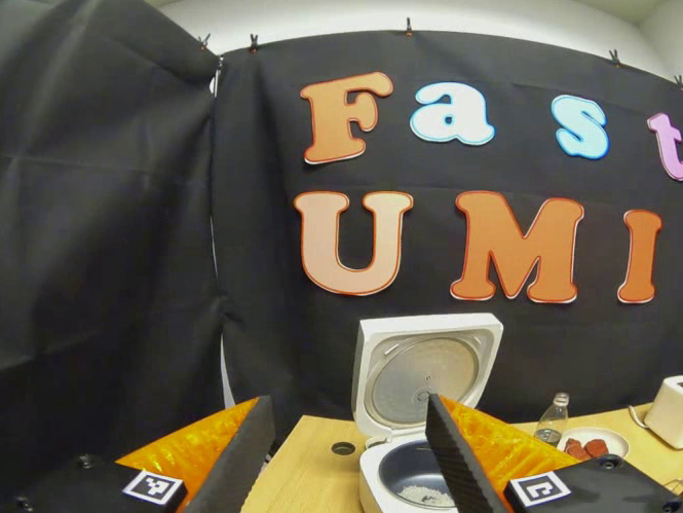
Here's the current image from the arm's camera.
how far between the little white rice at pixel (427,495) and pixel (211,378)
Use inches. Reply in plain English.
Roughly 30 inches in a straight line.
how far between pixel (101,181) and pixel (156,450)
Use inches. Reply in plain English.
Roughly 28 inches in a straight line.
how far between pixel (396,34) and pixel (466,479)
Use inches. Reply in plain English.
Roughly 47 inches in a straight line.
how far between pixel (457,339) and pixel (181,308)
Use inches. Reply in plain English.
Roughly 29 inches in a straight line.
